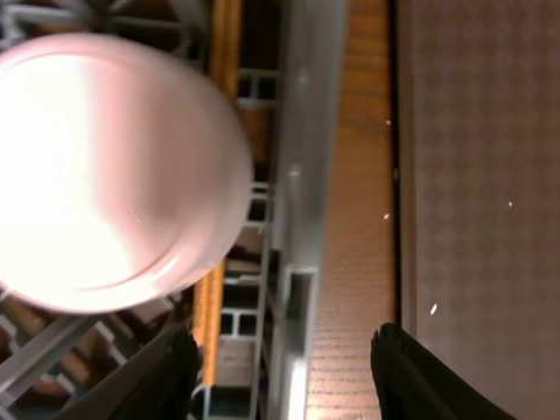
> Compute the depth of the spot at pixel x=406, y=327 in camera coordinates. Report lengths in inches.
The camera is 9.5 in from the spot at pixel x=406, y=327.
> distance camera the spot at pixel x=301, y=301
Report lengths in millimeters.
Somewhere near 146 mm.
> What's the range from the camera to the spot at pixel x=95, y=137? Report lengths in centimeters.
12.5 cm or so.
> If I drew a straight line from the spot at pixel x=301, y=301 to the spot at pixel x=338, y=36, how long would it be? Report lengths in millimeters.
96 mm or so.
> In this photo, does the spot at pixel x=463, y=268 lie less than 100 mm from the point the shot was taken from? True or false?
false
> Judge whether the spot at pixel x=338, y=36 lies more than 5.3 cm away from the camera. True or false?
true
